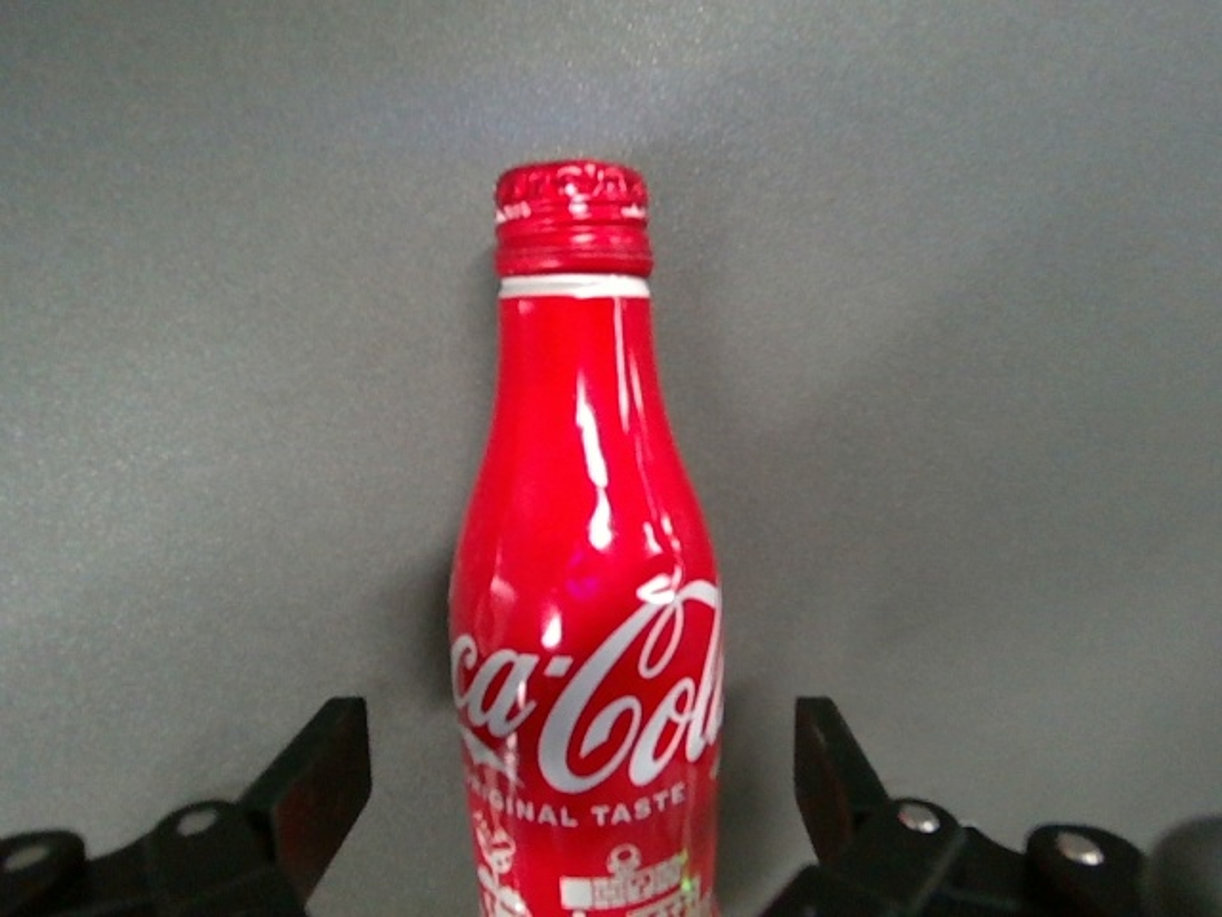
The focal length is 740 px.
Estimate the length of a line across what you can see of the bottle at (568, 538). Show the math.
True size ≈ 4.5 cm
Opposite edges: (461, 538), (709, 538)
Apparent size = 709 − 461 = 248 px
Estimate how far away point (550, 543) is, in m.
0.121
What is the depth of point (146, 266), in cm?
14.7
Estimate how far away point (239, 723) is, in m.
0.162
